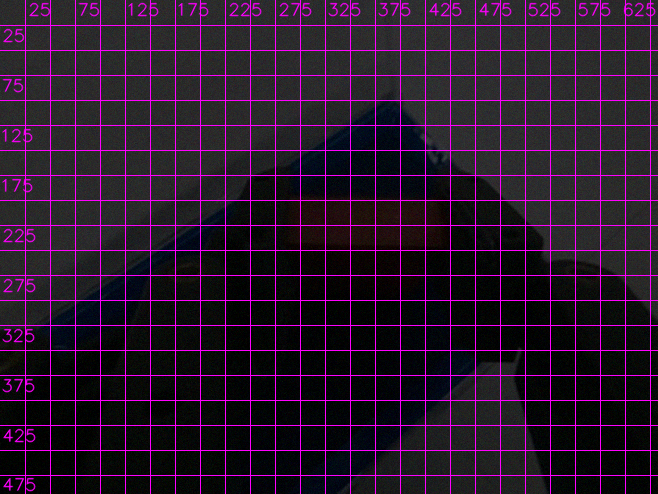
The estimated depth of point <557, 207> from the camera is 161 millimeters.
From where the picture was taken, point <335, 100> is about 170 millimeters away.
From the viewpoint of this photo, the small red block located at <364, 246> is 92 millimeters away.
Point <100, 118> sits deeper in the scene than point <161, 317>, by 98 millimeters.
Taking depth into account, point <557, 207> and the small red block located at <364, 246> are 103 millimeters apart.
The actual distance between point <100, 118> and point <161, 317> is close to 128 millimeters.
